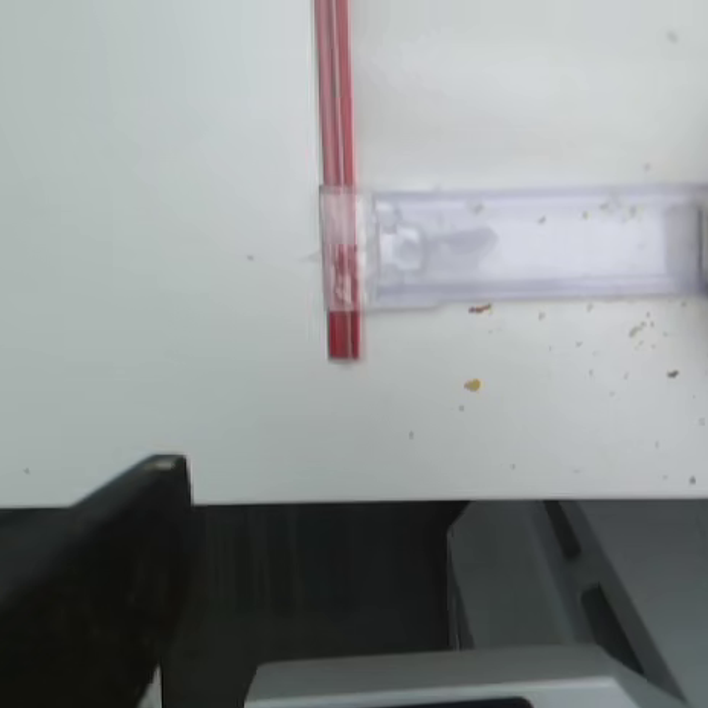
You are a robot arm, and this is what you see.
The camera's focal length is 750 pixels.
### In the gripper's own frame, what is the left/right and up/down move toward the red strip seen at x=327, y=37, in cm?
3.9 cm left, 7.0 cm up

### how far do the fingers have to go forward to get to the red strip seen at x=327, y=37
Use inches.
5.8 in

